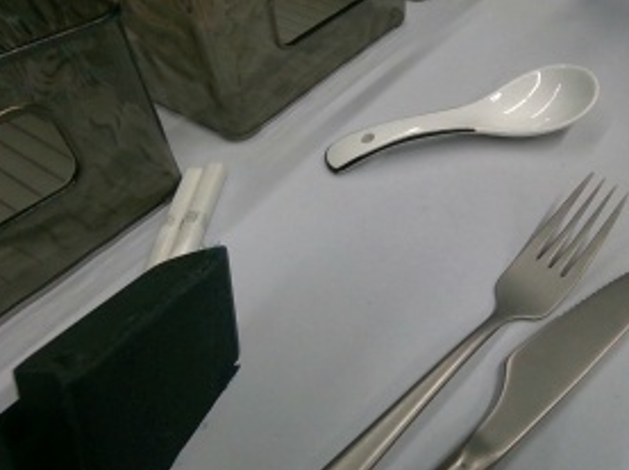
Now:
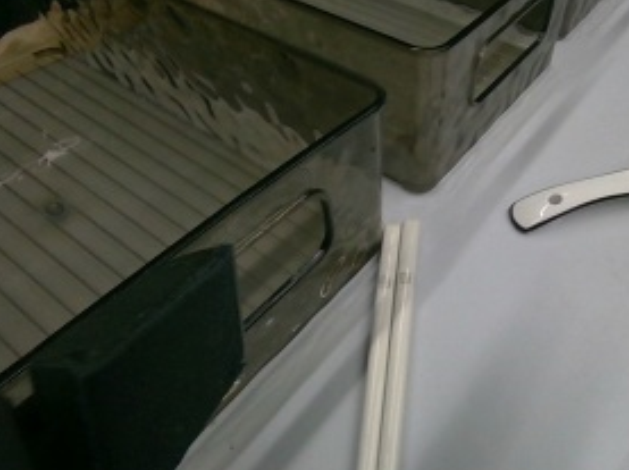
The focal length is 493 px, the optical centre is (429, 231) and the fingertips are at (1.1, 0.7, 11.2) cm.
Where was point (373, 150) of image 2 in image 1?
[116, 66]
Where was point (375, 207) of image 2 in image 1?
[153, 140]
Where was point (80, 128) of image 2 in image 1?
out of view
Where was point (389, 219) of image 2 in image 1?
[194, 162]
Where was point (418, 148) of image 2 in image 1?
[218, 88]
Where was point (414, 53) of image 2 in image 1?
out of view
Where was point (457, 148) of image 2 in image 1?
[277, 94]
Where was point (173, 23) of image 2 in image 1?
out of view
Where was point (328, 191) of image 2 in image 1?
[60, 110]
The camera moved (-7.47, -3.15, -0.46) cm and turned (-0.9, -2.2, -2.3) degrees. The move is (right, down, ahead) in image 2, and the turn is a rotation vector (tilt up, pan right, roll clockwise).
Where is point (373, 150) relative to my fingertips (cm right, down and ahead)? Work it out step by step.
Same point in image 1: (116, 66)
Lens distortion: small
Without the rotation = (116, 66) rotated by (0.9, 2.2, 2.3) degrees = (147, 49)
Disparity in x = 147 - 373 = -226 px
Pixels from centre = 147 - 429 = -282 px
Depth = (focal length × move right - pixels from centre × move ahead) / disparity = (493 × (-7.47) - (-282) × (-0.46)) / (-226) = (-3682.71 - 129.72) / (-226) = -3812.43 / (-226) = 16.9 cm
Right of the camera = (x - centre x) × depth / focal length = (373 - 429) × 16.9 / 493 = -1.9 cm
Down from the camera = (y - centre y) × depth / focal length = (150 - 231) × 16.9 / 493 = -2.8 cm
Offset = (right, down, depth) - fingertips = (-1.9, -2.8, 16.9) - (1.1, 0.7, 11.2) = (-3.0, -3.5, 5.7) cm
Between the fingers? no
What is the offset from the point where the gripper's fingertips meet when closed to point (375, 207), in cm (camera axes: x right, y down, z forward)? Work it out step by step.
Same point in image 1: (153, 140)
Lens distortion: small
Without the rotation = (153, 140) rotated by (0.9, 2.2, 2.3) degrees = (180, 123)
Disparity in x = 180 - 375 = -195 px
Pixels from centre = 180 - 429 = -249 px
Depth = (focal length × move right - pixels from centre × move ahead) / disparity = (493 × (-7.47) - (-249) × (-0.46)) / (-195) = (-3682.71 - 114.54) / (-195) = -3797.25 / (-195) = 19.5 cm
Right of the camera = (x - centre x) × depth / focal length = (375 - 429) × 19.5 / 493 = -2.1 cm
Down from the camera = (y - centre y) × depth / focal length = (207 - 231) × 19.5 / 493 = -0.9 cm
Offset = (right, down, depth) - fingertips = (-2.1, -0.9, 19.5) - (1.1, 0.7, 11.2) = (-3.2, -1.6, 8.3) cm
Between the fingers? no
